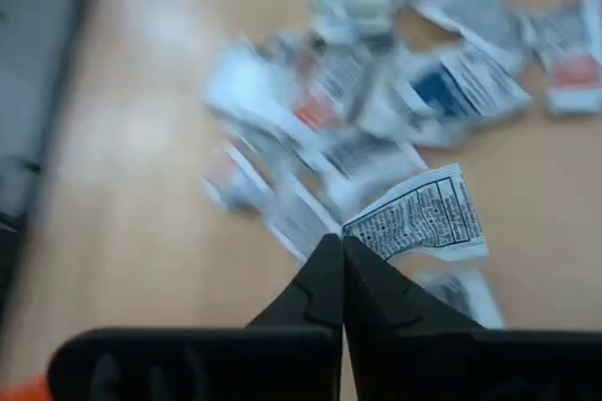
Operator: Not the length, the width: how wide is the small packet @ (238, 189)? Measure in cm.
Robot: 3.2 cm
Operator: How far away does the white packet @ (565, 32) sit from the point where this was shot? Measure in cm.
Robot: 15.9 cm
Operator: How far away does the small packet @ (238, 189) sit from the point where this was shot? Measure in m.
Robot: 0.212 m
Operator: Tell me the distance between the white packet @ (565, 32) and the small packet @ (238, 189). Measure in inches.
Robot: 7.0 in
